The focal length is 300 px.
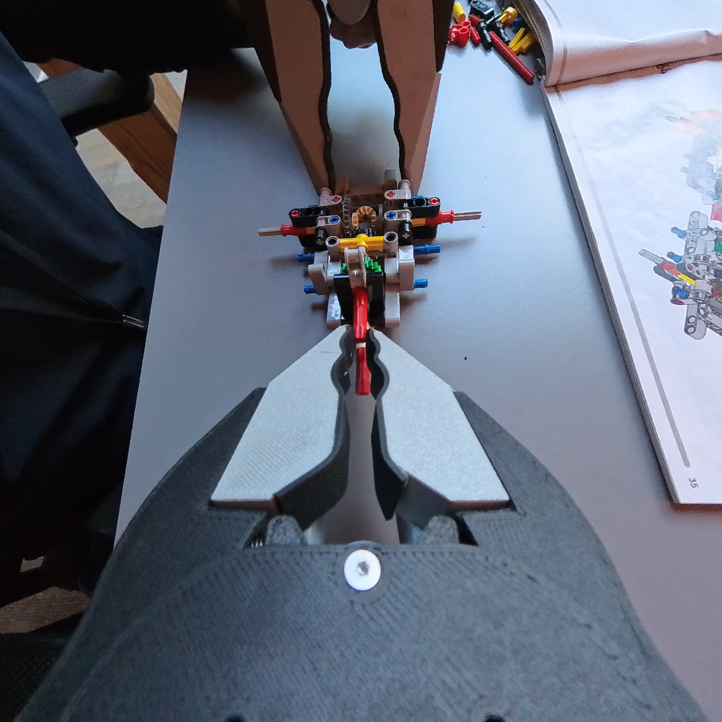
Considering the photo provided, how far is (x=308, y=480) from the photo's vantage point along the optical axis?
0.223 feet

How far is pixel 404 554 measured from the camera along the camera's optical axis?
5.2 centimetres

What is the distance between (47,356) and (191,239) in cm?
12.0

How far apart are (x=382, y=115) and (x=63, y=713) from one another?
30.9 centimetres

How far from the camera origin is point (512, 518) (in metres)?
0.06

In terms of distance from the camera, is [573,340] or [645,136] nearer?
[573,340]

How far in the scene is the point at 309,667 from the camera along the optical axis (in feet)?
0.13

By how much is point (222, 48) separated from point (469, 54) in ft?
0.74

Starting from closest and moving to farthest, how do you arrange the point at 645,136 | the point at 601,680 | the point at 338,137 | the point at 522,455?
the point at 601,680, the point at 522,455, the point at 645,136, the point at 338,137

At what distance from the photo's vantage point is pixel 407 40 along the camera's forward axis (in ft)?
0.48

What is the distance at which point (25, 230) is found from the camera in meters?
0.19

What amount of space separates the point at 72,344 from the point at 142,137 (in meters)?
0.96

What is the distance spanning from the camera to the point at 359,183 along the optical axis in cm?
21.6

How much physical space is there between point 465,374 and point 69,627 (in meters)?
0.45

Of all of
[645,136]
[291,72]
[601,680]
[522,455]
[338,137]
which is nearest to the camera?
[601,680]

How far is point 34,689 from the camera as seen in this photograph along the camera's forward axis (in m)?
0.17

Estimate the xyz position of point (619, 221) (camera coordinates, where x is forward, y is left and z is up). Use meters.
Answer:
(0.169, -0.144, 0.077)

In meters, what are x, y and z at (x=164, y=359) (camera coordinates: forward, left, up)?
(0.196, 0.126, 0.000)

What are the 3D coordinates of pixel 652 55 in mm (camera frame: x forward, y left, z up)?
(192, -184, 192)

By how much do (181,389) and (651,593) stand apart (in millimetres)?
246

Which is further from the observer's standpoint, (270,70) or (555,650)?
(270,70)

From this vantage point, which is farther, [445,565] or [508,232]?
[508,232]

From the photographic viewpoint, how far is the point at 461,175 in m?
0.20
